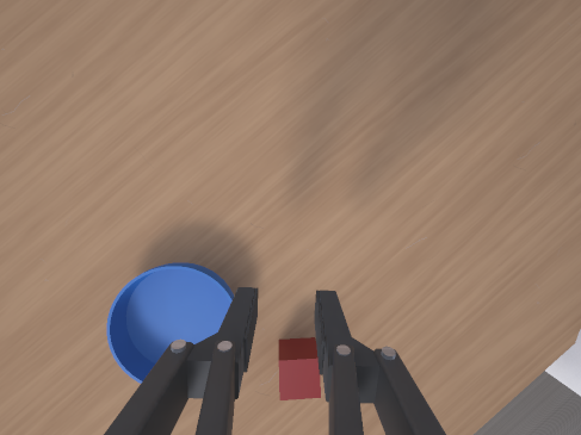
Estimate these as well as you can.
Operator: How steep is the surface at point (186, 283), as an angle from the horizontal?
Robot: approx. 0 degrees
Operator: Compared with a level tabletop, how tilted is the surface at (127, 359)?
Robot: approx. 84 degrees
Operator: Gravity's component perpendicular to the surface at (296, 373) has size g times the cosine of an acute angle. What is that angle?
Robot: approx. 0 degrees
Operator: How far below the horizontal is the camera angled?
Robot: approx. 83 degrees
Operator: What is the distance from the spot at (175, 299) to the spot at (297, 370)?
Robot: approx. 8.0 cm
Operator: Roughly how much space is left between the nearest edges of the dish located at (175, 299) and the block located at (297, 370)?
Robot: approx. 2.5 cm
